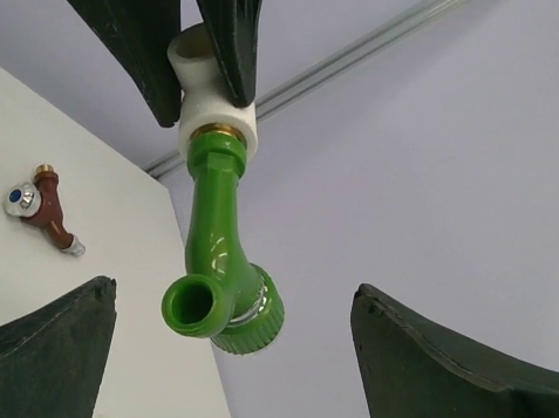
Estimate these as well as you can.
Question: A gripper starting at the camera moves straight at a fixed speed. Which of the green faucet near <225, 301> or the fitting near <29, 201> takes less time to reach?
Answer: The green faucet.

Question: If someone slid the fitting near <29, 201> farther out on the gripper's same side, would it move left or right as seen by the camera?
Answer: Left.

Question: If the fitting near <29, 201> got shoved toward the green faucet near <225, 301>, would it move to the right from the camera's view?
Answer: Yes.

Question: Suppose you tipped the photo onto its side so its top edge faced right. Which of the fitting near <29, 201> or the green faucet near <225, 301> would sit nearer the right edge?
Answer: The fitting.

